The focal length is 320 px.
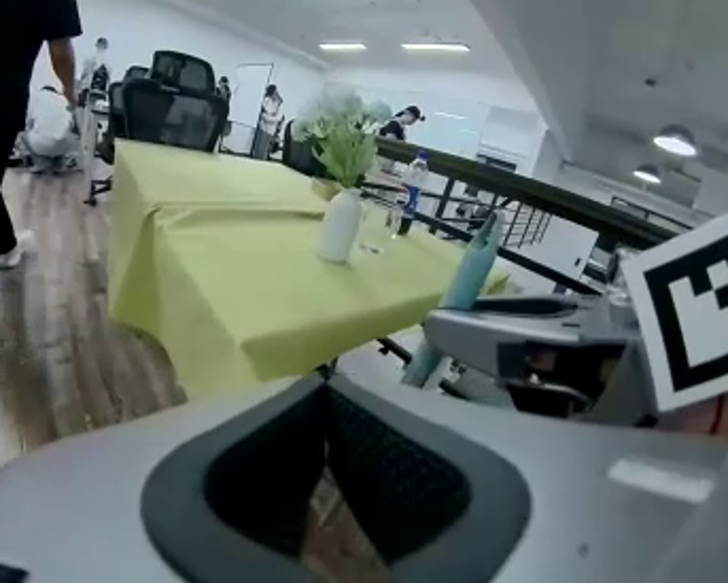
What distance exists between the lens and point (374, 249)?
65.5 cm

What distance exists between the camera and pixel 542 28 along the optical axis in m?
1.885

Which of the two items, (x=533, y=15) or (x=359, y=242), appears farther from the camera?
(x=533, y=15)

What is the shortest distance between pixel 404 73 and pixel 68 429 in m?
6.577

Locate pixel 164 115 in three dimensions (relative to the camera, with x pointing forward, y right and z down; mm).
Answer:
(1077, -866, -743)

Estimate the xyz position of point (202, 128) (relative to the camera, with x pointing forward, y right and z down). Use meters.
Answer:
(1.172, -0.711, -0.709)

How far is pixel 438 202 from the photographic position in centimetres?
236.0

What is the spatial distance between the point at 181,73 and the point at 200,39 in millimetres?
4817

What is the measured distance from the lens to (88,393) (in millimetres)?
846

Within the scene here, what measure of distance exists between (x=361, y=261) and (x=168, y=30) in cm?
589.2

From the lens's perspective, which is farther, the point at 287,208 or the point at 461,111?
the point at 461,111

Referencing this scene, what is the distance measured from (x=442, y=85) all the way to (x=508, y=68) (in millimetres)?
1211

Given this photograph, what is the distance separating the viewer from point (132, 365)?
103.0 cm

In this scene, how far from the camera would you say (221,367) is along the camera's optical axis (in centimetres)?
30.5

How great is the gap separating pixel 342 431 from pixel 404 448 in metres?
0.031

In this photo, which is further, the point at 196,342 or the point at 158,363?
the point at 158,363

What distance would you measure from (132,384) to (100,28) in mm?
5446

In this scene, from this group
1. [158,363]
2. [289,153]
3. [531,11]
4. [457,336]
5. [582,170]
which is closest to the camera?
[457,336]

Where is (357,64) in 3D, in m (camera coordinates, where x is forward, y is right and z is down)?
(5.300, -0.006, -4.442)

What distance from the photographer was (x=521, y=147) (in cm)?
473.2

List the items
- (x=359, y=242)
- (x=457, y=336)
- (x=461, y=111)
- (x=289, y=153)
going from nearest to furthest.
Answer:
1. (x=457, y=336)
2. (x=359, y=242)
3. (x=289, y=153)
4. (x=461, y=111)

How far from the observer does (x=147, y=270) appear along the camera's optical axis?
19.43 inches

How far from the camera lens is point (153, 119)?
1074mm
